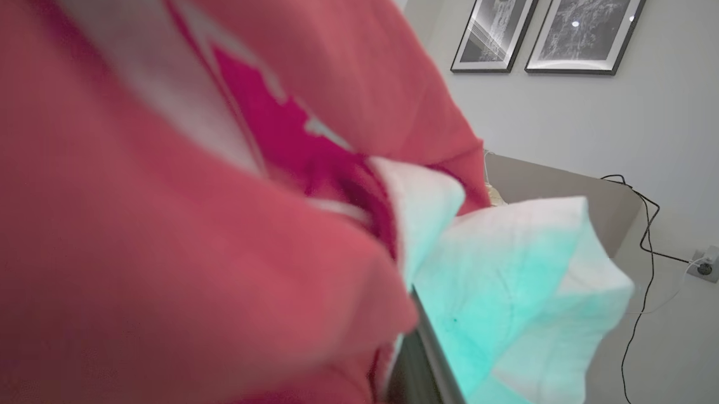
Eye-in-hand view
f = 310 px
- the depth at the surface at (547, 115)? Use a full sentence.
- The distance from the camera to the surface at (547, 115) is 154.8 centimetres.
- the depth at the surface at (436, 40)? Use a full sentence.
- The distance from the camera to the surface at (436, 40) is 232.1 centimetres.
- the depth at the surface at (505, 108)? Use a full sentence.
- The distance from the camera to the surface at (505, 108) is 175.0 centimetres.
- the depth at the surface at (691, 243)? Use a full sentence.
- The distance from the camera to the surface at (691, 243) is 99.4 centimetres.
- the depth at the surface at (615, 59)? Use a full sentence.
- The distance from the camera to the surface at (615, 59) is 137.1 centimetres.
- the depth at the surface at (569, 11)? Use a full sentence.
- The distance from the camera to the surface at (569, 11) is 158.9 centimetres.
